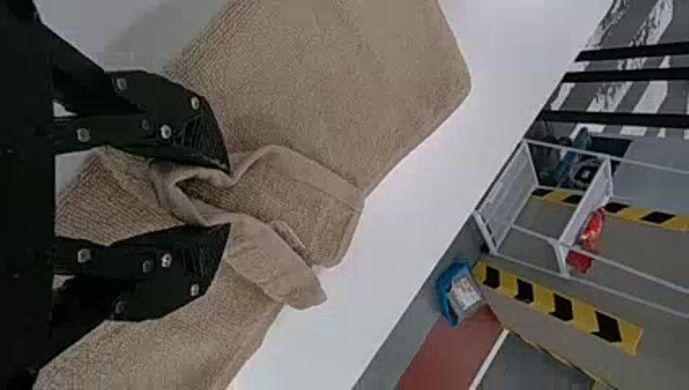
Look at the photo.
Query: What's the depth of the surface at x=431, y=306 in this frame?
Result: 74.5 in
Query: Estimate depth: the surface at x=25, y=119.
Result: 3.7 in
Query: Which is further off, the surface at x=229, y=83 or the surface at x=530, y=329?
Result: the surface at x=530, y=329
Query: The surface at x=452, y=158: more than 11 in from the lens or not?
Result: yes
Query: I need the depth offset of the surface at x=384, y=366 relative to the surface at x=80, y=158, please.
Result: 61.4 in
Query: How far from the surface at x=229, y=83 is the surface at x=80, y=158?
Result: 3.4 in
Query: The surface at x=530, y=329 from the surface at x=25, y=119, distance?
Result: 98.0 in
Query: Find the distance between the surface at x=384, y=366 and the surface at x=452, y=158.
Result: 64.3 in
